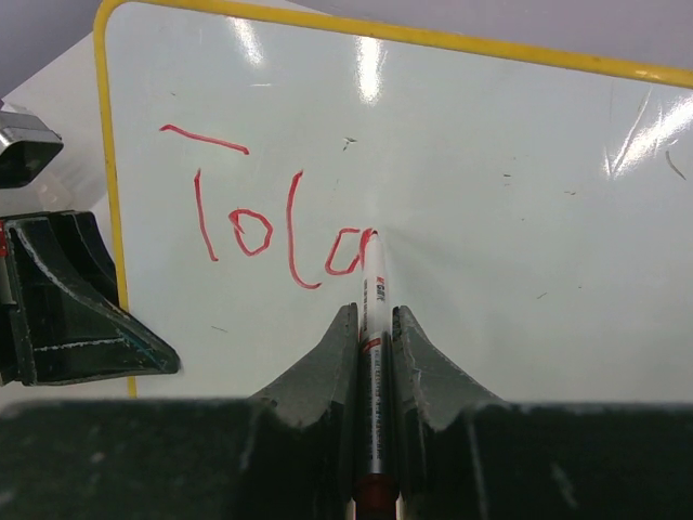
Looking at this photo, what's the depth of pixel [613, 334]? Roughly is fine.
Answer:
Close to 0.20 meters.
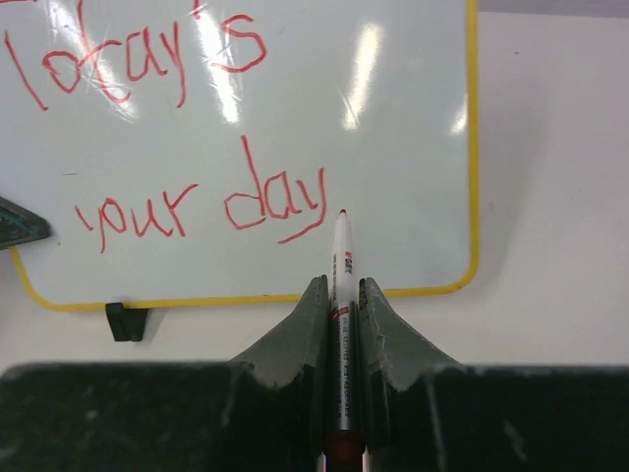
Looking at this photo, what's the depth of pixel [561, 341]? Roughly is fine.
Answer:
Close to 0.28 meters.
